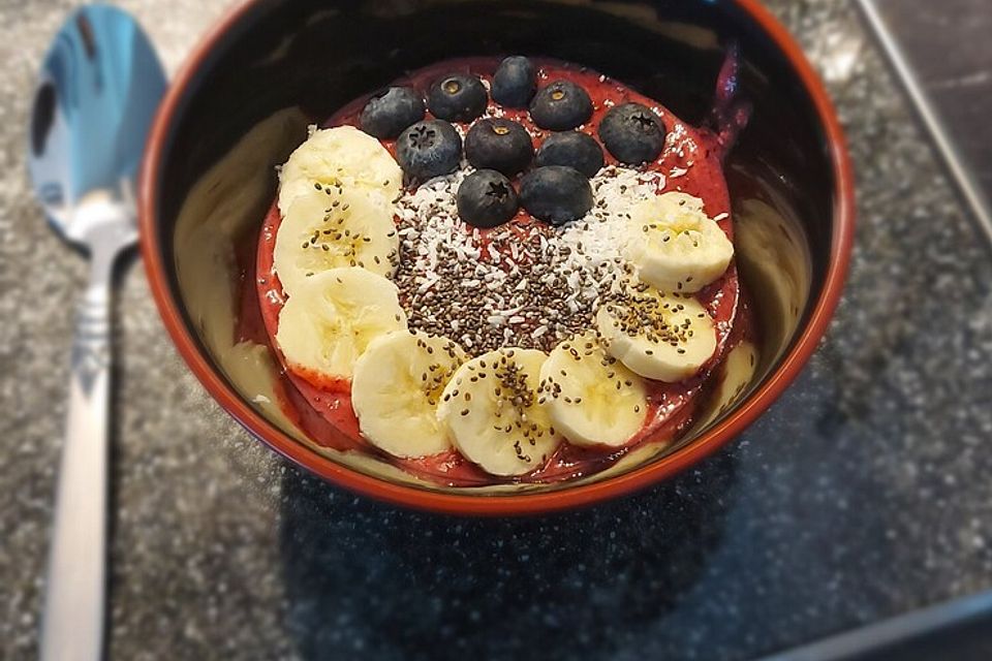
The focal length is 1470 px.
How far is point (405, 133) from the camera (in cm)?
37.3
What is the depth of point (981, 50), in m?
0.446
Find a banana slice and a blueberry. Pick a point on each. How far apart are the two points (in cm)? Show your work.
Banana slice: pixel (336, 321), depth ≈ 34.3 cm
Blueberry: pixel (632, 133), depth ≈ 37.2 cm
Gap in the image plane ≈ 8.6 cm
Depth gap = 37.2 - 34.3 = 2.9 cm
Straight-line distance = sqrt(gap in the image plane^2 + depth gap^2) = sqrt(8.6^2 + 2.9^2) = 9.1 cm
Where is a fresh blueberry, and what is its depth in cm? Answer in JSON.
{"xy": [556, 194], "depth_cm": 35.8}
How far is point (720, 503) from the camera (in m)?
0.357
